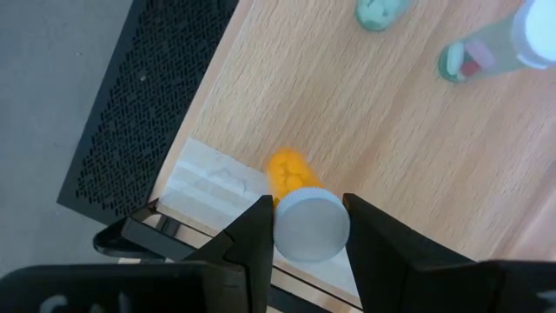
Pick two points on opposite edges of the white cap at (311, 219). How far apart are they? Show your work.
Physical span ≈ 2.5 cm
Opposite edges: (311, 188), (311, 261)
Span in the image = 261 − 188 = 73 px
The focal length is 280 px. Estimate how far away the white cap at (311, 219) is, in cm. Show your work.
Depth = focal length × physical span ÷ span in the image = 280 × 2.5 ÷ 73 = 9.6 cm
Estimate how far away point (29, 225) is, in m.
1.126
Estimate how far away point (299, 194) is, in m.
0.092
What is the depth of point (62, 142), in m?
1.084
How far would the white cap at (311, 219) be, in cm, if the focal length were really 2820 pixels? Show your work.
Depth = focal length × physical span ÷ span in the image = 2820 × 2.5 ÷ 73 = 96.6 cm
